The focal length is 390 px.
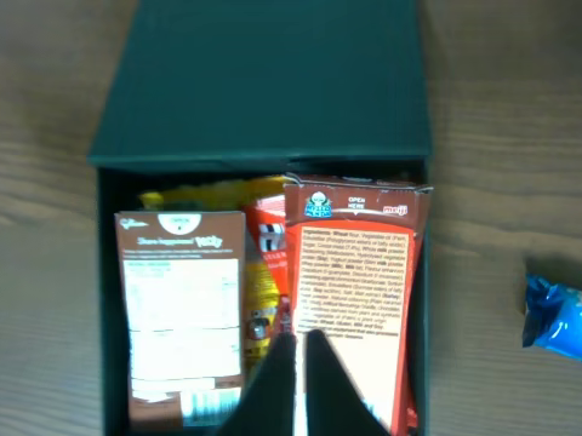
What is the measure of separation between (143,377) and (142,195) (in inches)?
4.73

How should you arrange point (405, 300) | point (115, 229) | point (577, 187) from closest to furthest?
point (405, 300)
point (115, 229)
point (577, 187)

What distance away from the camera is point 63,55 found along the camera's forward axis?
1.058 feet

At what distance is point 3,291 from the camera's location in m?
0.335

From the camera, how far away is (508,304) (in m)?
0.282

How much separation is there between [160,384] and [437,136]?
0.253 m

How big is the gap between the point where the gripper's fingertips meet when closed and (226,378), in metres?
0.177

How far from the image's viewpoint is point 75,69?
1.054ft

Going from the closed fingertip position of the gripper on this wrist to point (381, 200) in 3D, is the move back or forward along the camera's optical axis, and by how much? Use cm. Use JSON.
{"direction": "forward", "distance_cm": 10.9}

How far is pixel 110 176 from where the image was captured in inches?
9.93

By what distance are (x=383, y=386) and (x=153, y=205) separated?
18.8 centimetres

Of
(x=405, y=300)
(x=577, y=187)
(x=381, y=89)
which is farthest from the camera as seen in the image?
(x=577, y=187)

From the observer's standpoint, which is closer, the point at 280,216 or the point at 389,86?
the point at 389,86

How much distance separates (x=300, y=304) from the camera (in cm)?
21.0

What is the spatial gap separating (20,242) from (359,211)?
29.4 centimetres

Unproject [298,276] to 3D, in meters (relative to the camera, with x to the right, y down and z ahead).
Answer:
(0.004, 0.031, 0.210)

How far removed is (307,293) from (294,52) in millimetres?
150

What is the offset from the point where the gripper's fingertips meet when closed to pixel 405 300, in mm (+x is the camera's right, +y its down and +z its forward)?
(58, 9, 109)

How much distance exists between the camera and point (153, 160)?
0.230m

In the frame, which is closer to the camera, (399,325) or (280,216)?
(399,325)

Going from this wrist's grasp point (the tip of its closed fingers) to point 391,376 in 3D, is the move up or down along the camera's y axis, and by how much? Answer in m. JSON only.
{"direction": "down", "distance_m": 0.049}

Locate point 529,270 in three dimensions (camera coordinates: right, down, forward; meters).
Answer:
(0.171, 0.038, 0.279)

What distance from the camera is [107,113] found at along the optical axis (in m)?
0.243

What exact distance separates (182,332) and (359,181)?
0.464 feet

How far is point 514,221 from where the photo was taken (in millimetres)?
280

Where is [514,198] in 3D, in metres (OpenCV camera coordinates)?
(0.161, -0.014, 0.279)

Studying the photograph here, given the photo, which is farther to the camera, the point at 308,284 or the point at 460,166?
the point at 460,166
